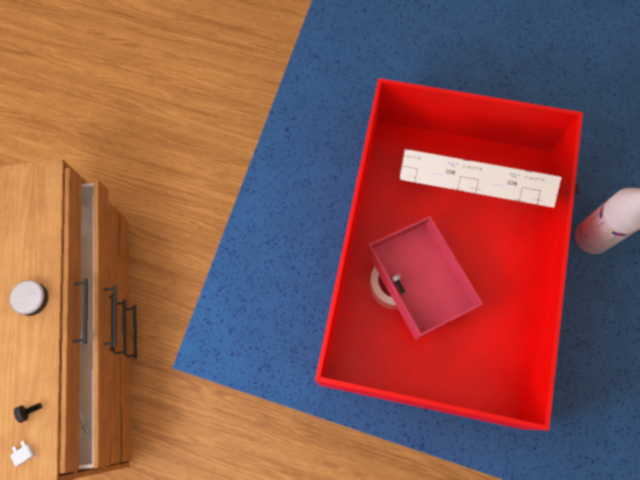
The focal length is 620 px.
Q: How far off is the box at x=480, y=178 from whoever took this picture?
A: 1.12 m
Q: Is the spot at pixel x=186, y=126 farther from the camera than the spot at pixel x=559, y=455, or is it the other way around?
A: The spot at pixel x=186, y=126
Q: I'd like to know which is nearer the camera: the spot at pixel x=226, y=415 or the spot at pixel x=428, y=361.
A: The spot at pixel x=428, y=361
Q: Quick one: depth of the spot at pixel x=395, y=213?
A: 1.32 m
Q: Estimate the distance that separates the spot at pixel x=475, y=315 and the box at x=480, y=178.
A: 0.30 m
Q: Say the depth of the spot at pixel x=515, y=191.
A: 1.12 m
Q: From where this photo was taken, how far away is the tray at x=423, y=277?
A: 1.23 m
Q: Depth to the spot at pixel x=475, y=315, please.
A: 1.25 m
